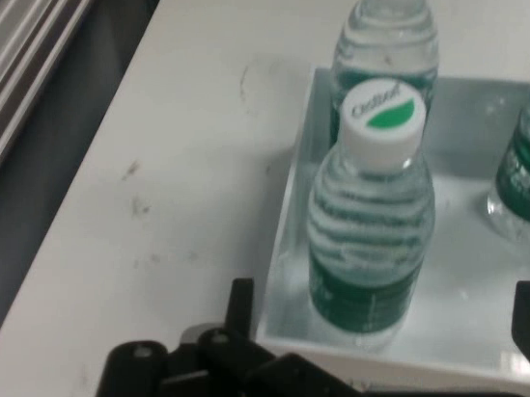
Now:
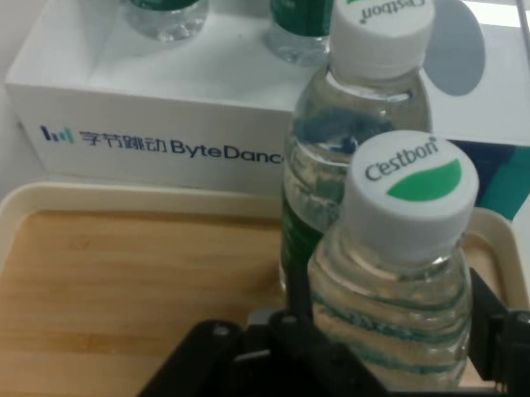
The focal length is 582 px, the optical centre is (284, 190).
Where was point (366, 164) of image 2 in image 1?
moved
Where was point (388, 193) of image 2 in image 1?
moved
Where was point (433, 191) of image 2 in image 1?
moved
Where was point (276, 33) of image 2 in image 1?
[502, 214]
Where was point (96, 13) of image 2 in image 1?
[301, 191]
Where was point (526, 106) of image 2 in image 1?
out of view
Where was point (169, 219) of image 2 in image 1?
out of view
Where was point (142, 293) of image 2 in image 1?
out of view
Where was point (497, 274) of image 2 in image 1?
out of view
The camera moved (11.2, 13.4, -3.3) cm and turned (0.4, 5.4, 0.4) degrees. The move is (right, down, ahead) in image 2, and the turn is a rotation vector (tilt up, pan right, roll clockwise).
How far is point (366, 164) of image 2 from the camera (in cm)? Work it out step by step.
In image 1: it moved, so can't triangulate
Depth by eye ≈ 15.0 cm
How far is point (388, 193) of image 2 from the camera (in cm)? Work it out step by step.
In image 1: it moved, so can't triangulate
Depth by eye ≈ 14.3 cm
